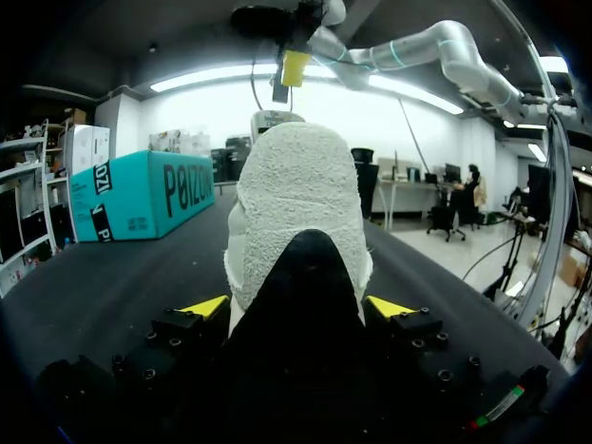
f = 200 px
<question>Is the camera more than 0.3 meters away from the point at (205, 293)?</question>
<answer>No</answer>
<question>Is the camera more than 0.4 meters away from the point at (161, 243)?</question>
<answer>No</answer>
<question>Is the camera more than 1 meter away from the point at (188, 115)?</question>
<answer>Yes</answer>
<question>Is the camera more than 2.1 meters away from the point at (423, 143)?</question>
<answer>Yes</answer>
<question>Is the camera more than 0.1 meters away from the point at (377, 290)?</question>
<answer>Yes</answer>
